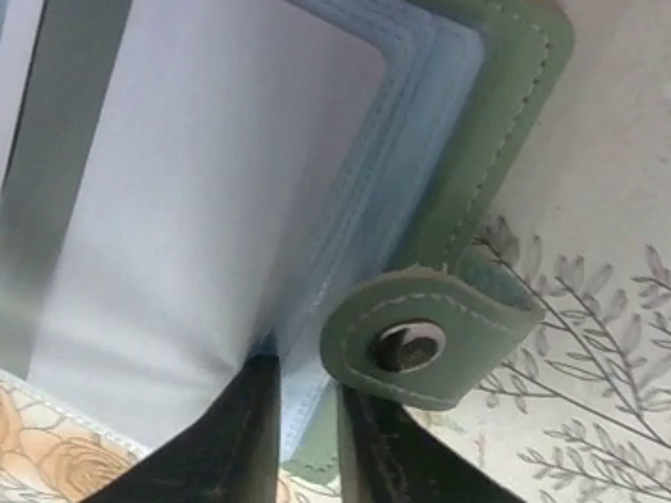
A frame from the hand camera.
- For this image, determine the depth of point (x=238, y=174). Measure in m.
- I'd say 0.123 m.
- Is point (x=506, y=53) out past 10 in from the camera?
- Nope
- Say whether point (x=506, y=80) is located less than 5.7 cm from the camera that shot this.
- Nope
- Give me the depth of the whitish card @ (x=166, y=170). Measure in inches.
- That's 4.9 in.
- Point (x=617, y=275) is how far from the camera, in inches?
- Point (x=617, y=275) sits about 5.1 in away.
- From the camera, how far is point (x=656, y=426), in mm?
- Estimated at 144 mm.
